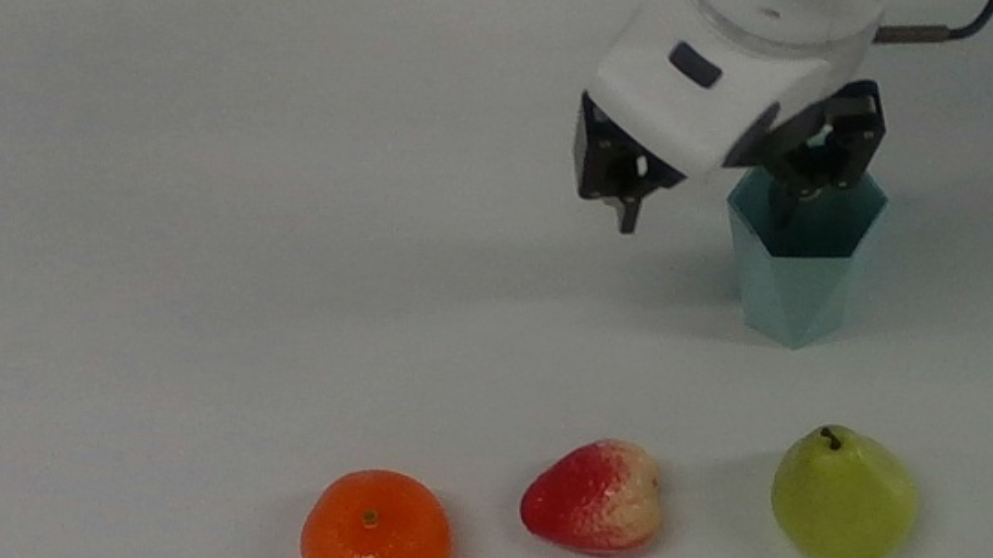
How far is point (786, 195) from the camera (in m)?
0.824
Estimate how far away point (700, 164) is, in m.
0.638
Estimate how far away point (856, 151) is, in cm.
78.3
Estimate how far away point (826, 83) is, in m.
0.666
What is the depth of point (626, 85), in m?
0.637
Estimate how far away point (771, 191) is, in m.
0.851
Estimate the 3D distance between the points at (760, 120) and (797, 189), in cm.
17.3
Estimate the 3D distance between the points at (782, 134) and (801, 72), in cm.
7.5
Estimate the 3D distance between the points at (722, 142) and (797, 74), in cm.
4.0
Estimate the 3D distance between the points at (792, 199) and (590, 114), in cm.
12.6
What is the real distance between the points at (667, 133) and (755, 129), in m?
0.038
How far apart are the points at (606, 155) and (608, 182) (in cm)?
2.7
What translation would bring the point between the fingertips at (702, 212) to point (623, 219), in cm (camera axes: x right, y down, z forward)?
-4.0, 0.7, -1.9
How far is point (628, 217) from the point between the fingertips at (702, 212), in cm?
4.6
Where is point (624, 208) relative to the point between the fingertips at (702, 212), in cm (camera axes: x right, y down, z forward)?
-3.9, 0.3, -2.9
